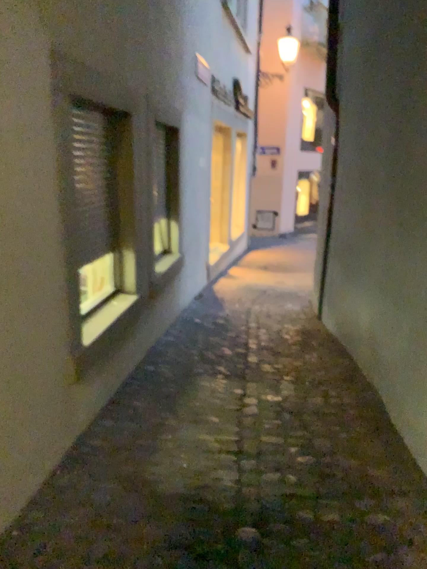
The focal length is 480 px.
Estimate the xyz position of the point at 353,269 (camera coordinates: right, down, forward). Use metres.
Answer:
(1.10, -0.07, 3.71)

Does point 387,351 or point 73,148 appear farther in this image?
point 387,351

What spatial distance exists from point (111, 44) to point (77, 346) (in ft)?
5.18

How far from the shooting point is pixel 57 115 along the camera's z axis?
77.3 inches

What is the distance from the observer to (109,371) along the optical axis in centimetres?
279

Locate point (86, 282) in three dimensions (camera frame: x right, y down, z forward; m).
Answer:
(-0.80, 0.03, 3.03)

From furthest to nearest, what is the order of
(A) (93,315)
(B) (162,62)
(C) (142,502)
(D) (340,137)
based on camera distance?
1. (D) (340,137)
2. (B) (162,62)
3. (A) (93,315)
4. (C) (142,502)

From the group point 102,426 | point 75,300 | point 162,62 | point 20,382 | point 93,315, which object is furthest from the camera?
point 162,62

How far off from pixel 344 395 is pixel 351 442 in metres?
0.58

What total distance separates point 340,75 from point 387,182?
65.3 inches

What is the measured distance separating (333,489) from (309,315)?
9.67 feet

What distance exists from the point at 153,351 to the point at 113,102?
1.87 meters

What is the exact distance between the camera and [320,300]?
4.85m

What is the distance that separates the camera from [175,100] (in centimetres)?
417

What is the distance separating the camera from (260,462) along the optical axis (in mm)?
2279

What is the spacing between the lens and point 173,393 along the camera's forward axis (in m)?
2.98

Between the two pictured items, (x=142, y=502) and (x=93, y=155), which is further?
(x=93, y=155)

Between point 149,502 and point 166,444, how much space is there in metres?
0.44

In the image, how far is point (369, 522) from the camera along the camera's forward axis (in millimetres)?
1870

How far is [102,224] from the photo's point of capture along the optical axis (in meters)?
2.84

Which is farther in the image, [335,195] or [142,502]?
[335,195]

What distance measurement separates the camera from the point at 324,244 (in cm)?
485

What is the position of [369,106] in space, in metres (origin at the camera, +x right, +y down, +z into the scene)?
(1.08, -1.18, 3.29)
